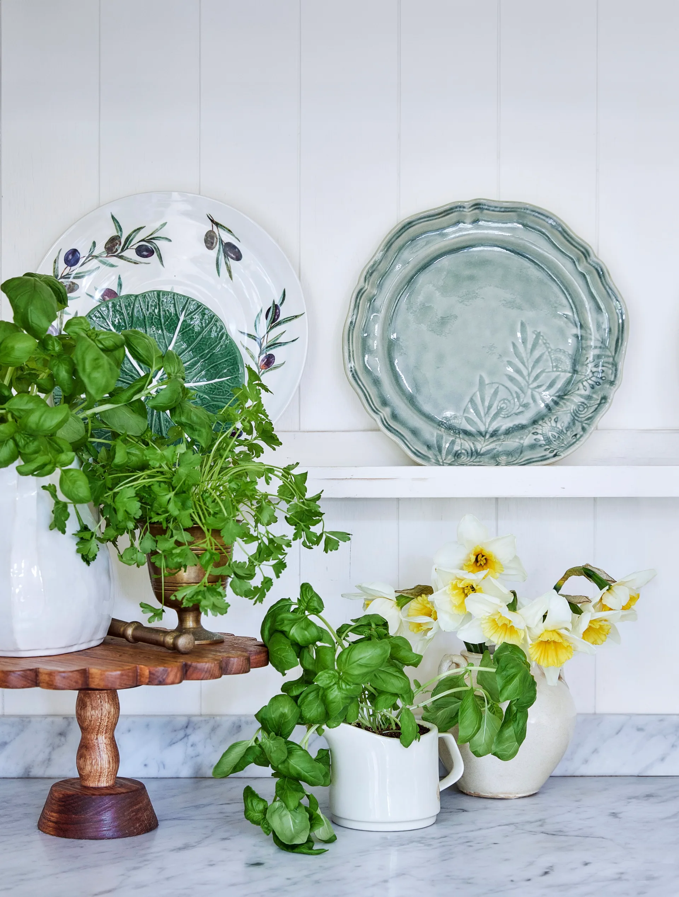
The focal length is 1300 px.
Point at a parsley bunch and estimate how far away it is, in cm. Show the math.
Location: (203, 499)
Edges: (85, 474), (348, 536)
Size in the image = √((348 - 85)² + (536 - 474)²) = 270 px
Physical size ≈ 24.1 cm
Depth = focal length · physical size / size in the image = 1300 · 24.1 / 270 = 116.0 cm
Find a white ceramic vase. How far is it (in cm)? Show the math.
Location: (530, 752)
Edges: (484, 796), (562, 674)
Size in the image = √((562 - 484)² + (796 - 674)²) = 145 px
Physical size ≈ 14.3 cm
Depth = focal length · physical size / size in the image = 1300 · 14.3 / 145 = 128.2 cm
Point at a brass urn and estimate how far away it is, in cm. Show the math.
Location: (187, 580)
Edges: (185, 529), (196, 644)
Size in the image = √((196 - 185)² + (644 - 529)²) = 116 px
Physical size ≈ 10.5 cm
Depth = focal length · physical size / size in the image = 1300 · 10.5 / 116 = 117.7 cm
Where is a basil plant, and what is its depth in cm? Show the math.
Location: (365, 703)
Edges: (218, 763), (527, 663)
Size in the image = √((527 - 218)² + (763 - 663)²) = 325 px
Physical size ≈ 28.8 cm
Depth = focal length · physical size / size in the image = 1300 · 28.8 / 325 = 115.2 cm
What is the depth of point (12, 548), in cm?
110.6
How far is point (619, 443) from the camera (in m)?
1.397
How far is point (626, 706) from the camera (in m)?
1.395
